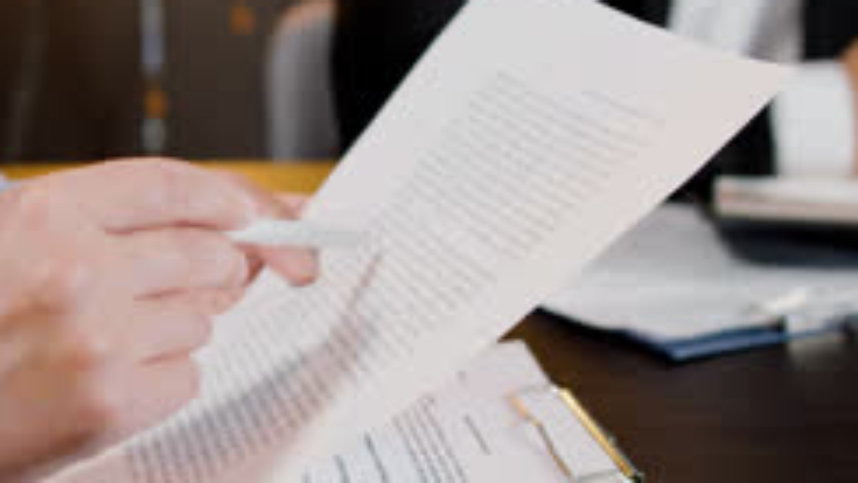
How wide is the white pen at (299, 236), so I know how far to open the claw? Tell me briefly.
Answer: Maybe 0.008 meters.
depth of the document page at (421, 274)
Tell me briefly.
Answer: Close to 0.467 meters.
